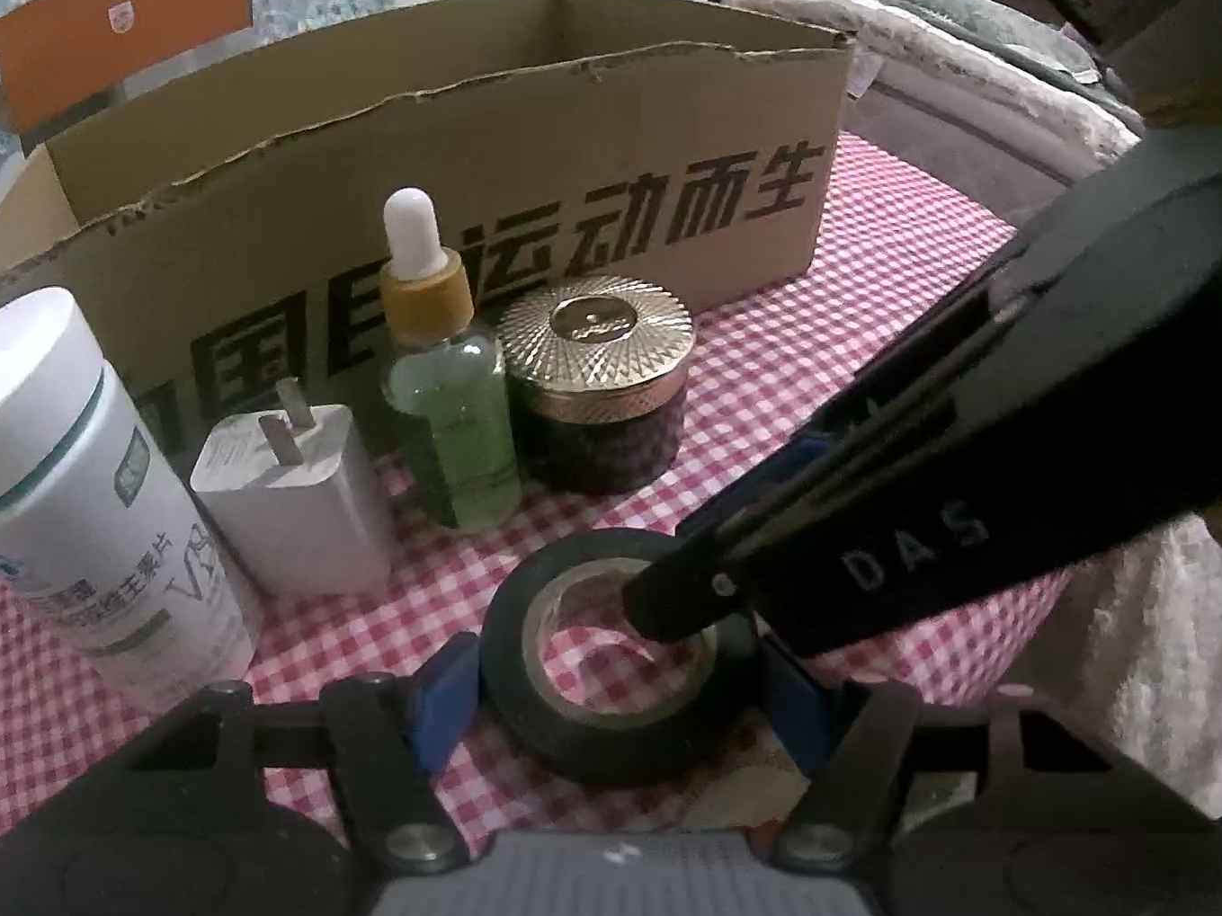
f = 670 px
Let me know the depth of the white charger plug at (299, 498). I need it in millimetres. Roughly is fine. Approximately 149 millimetres
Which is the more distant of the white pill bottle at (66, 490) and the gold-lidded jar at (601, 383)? The gold-lidded jar
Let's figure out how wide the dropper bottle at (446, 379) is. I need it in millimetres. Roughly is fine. Approximately 29 millimetres
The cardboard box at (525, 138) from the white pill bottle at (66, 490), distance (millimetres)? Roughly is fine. Approximately 144 millimetres
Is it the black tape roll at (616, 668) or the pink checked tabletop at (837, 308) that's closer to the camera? The black tape roll
